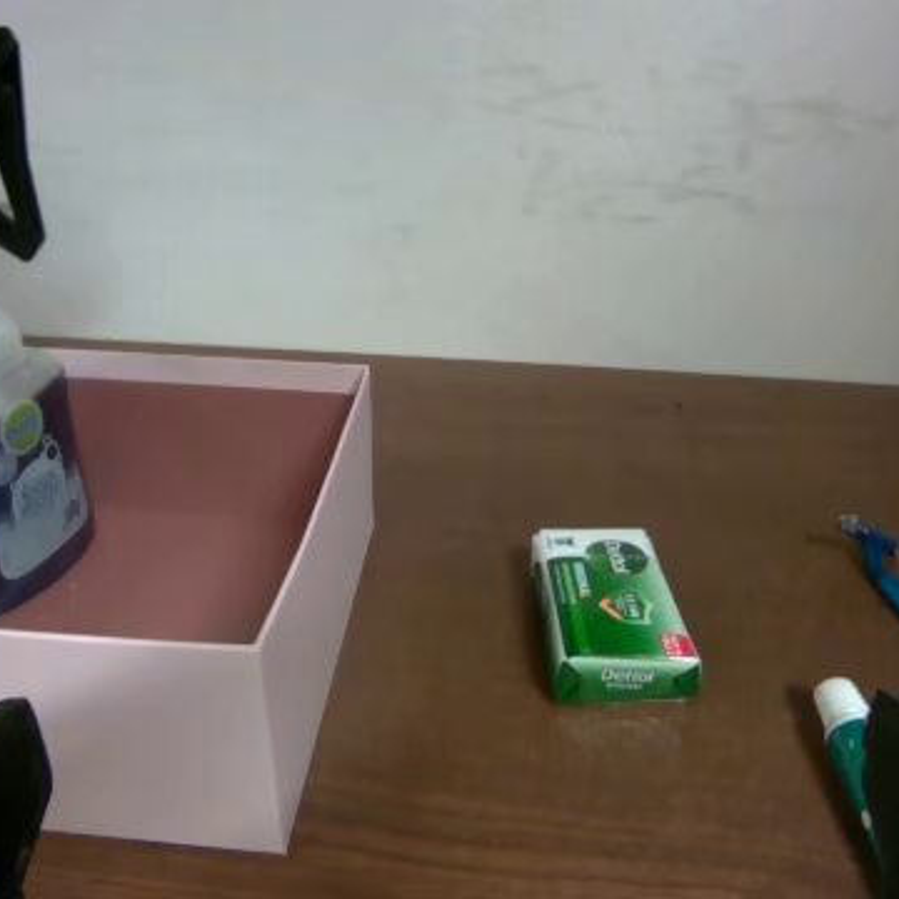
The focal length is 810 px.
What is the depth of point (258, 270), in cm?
61.5
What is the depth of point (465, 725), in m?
0.313
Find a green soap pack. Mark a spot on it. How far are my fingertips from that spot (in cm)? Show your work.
Where the fingertips would meet: at (433, 744), depth ≈ 9.5 cm
Green soap pack: at (623, 648), depth ≈ 31.5 cm
Forward = object depth - fingertip depth = 31.5 - 9.5 = 22.0 cm
Right of the fingertips ≈ 7.3 cm
Down from the fingertips ≈ 4.3 cm
Distance = √(forward² + right² + down²) = √(22.0² + 7.3² + 4.3²) = 23.6 cm
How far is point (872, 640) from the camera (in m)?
0.360
